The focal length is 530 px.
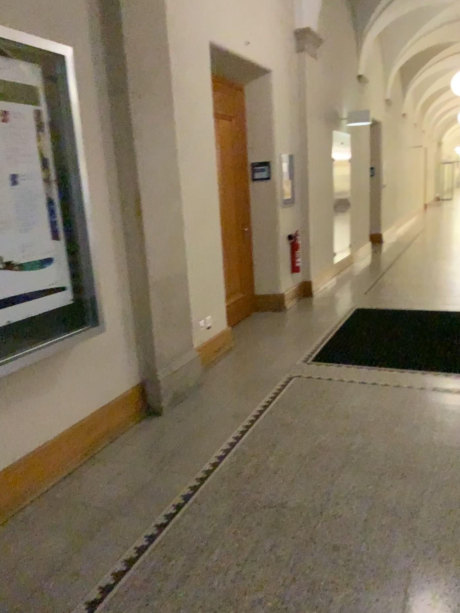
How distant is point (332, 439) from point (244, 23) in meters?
3.91

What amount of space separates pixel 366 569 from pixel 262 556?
16.1 inches

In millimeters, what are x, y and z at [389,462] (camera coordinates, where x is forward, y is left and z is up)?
(2807, -844, -825)

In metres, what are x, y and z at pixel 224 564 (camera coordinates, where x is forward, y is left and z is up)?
(2.10, 0.02, -1.03)

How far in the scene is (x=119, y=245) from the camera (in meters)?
3.32

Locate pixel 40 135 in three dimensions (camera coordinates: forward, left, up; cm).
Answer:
(256, 92, 83)

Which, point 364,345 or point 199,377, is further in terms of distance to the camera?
point 364,345

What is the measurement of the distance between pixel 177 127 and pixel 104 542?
2882 mm

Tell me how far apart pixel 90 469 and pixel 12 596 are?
0.94m

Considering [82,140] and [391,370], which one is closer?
[82,140]

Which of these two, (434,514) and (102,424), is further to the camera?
(102,424)

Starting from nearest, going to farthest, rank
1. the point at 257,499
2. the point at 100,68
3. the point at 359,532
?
the point at 359,532, the point at 257,499, the point at 100,68

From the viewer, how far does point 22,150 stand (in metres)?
2.46

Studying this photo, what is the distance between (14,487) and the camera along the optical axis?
2.56 metres

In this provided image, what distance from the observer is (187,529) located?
232cm

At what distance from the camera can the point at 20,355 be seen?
246 cm

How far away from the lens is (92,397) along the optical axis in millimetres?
3143

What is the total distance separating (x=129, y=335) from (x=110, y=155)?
1140 mm

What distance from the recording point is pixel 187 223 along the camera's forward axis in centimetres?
415

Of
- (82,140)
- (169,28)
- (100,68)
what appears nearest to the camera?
(82,140)

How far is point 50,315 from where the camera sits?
2683 mm

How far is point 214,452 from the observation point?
118 inches

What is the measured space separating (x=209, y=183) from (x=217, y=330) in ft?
4.15
